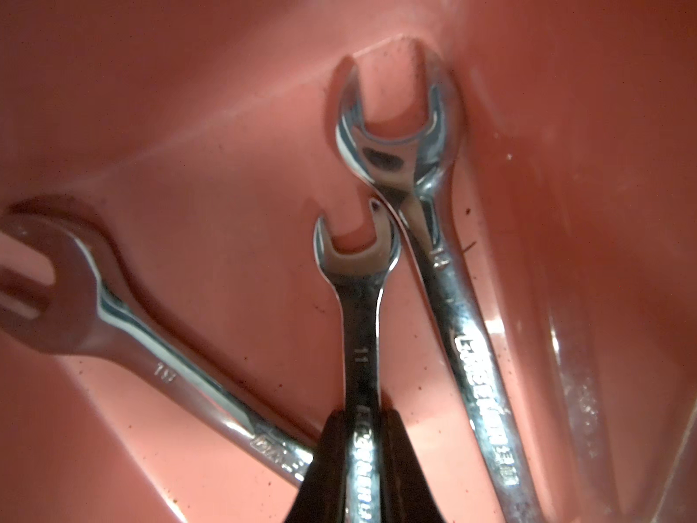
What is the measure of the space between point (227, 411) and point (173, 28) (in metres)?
0.096

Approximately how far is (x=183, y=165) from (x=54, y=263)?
0.143 ft

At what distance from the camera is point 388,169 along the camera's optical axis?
6.9cm

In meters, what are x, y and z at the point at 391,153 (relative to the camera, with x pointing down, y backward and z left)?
(-0.024, -0.068, -0.010)

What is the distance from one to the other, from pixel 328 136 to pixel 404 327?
53 mm

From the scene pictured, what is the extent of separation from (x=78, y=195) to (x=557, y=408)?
5.87 inches

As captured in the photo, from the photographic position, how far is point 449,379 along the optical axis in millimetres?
88

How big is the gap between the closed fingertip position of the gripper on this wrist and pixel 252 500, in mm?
55

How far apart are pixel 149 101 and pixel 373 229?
0.199 feet

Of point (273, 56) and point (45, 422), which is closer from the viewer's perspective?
point (273, 56)

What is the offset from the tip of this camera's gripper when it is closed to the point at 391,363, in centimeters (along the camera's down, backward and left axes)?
(-2.1, 0.7, -0.8)

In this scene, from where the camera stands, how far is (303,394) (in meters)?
0.094

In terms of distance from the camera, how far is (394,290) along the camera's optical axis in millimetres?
81

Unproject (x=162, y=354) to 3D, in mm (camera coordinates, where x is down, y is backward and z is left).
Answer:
(26, -89, 54)

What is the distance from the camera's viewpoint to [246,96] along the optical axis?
0.230ft

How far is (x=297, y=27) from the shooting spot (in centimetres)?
6.5

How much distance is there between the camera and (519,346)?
0.274 ft

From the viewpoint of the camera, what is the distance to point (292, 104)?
2.76 inches

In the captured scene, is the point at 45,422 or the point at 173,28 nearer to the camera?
the point at 173,28

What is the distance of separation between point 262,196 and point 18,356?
0.081 m

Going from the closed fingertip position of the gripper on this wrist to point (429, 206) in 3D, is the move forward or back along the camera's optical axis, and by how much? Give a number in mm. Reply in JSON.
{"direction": "back", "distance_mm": 25}

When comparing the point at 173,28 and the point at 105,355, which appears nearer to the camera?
the point at 173,28

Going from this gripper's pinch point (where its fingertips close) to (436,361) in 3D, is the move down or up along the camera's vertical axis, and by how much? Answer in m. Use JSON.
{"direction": "up", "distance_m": 0.022}

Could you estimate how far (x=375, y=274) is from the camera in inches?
3.12

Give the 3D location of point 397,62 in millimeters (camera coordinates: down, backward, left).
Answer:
(-41, -64, -11)
